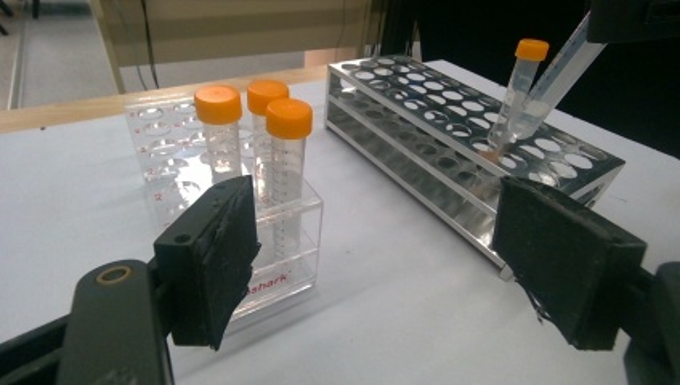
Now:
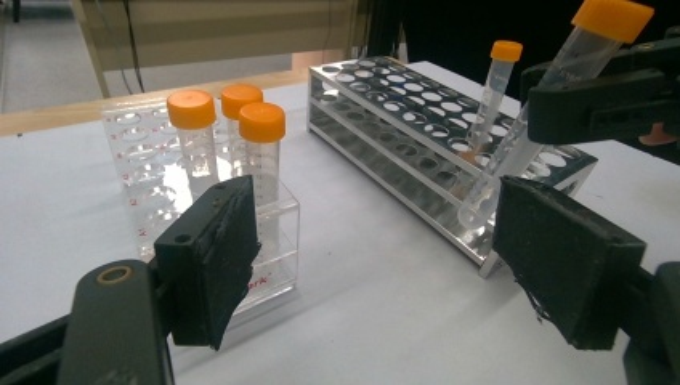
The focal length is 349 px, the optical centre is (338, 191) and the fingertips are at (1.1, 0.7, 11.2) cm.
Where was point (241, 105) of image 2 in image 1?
[268, 100]
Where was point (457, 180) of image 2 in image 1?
[477, 180]
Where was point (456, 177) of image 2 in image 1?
[476, 177]
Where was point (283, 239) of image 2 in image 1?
[303, 237]
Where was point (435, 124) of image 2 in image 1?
[456, 123]
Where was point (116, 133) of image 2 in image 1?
[139, 128]
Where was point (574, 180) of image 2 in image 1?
[600, 183]
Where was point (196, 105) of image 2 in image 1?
[223, 100]
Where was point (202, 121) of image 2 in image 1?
[229, 116]
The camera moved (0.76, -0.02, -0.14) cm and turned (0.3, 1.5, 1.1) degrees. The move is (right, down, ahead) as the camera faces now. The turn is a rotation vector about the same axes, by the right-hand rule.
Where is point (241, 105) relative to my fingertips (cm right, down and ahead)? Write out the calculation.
Match in image 1: (268, 100)
Lens distortion: small
Without the rotation = (268, 100) rotated by (-0.3, -1.5, -1.1) degrees = (257, 103)
Shift in x = 257 - 241 = 16 px
Pixels from centre = 257 - 338 = -81 px
Depth = (focal length · move right - pixels from centre · move ahead) / shift = (349 · 0.76 - (-81) · (-0.14)) / 16 = (265.24 - 11.34) / 16 = 253.9 / 16 = 15.9 cm
Right of the camera = (x - centre x) · depth / focal length = (241 - 338) · 15.9 / 349 = -4.4 cm
Down from the camera = (y - centre y) · depth / focal length = (105 - 191) · 15.9 / 349 = -3.9 cm
Offset = (right, down, depth) - fingertips = (-4.4, -3.9, 15.9) - (1.1, 0.7, 11.2) = (-5.5, -4.6, 4.7) cm
Between the fingers? no
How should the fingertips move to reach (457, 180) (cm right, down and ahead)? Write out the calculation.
Match in image 1: (477, 180)
Lens distortion: small
Without the rotation = (477, 180) rotated by (-0.3, -1.5, -1.1) degrees = (466, 179)
Shift in x = 466 - 457 = 9 px, too small to triangulate
Depth by eye ≈ 25.7 cm
Right of the camera = (x - centre x) · depth / focal length = (457 - 338) · 25.7 / 349 = 8.8 cm
Down from the camera = (y - centre y) · depth / focal length = (180 - 191) · 25.7 / 349 = -0.8 cm
Offset = (right, down, depth) - fingertips = (8.8, -0.8, 25.7) - (1.1, 0.7, 11.2) = (7.7, -1.5, 14.5) cm
Between the fingers? no
